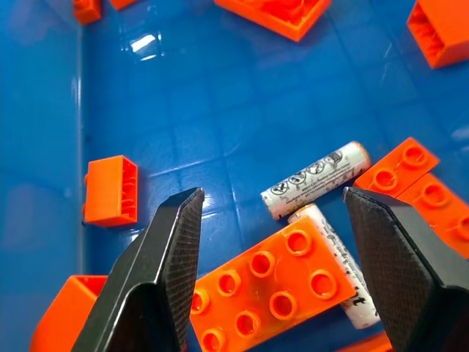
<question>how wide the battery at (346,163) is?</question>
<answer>1.4 centimeters</answer>
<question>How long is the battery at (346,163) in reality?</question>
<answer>5.2 centimeters</answer>
